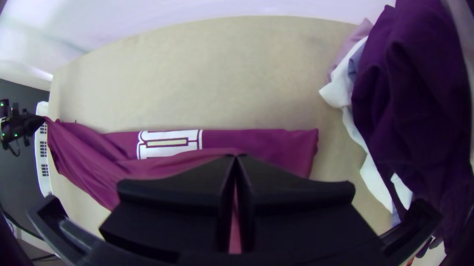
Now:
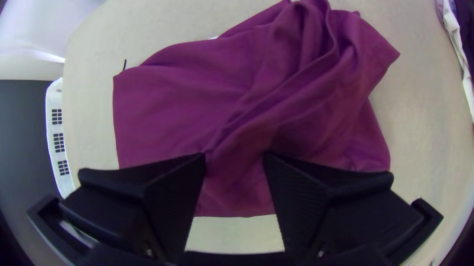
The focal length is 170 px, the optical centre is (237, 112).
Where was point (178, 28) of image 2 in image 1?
[92, 113]
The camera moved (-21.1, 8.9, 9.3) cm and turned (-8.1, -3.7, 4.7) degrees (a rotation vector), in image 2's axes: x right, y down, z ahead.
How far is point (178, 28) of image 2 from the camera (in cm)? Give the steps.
Same point in image 1: (92, 113)
Lens distortion: too large to triangulate
Estimated depth: about 18.0 cm
